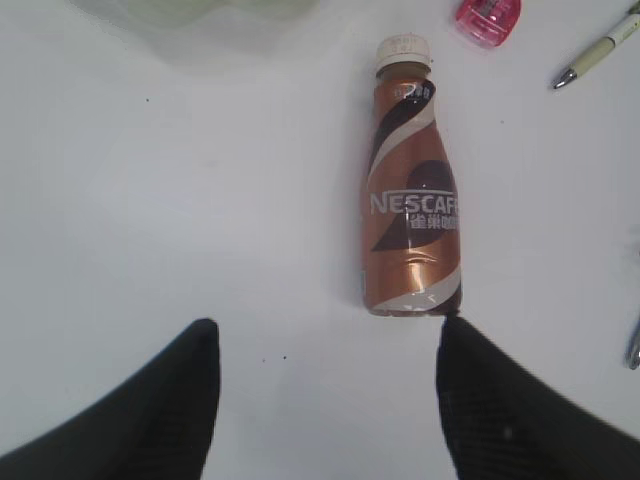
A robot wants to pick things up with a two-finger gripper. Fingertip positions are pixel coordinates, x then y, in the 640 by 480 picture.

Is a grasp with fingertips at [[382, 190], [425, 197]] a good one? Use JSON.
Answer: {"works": false, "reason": "too_narrow"}

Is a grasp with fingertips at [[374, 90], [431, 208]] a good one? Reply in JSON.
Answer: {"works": false, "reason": "too_narrow"}

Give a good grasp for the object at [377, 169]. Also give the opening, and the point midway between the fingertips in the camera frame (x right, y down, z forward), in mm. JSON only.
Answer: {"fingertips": [[344, 175], [458, 175]], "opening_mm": 72, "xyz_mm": [50, -29, 298]}

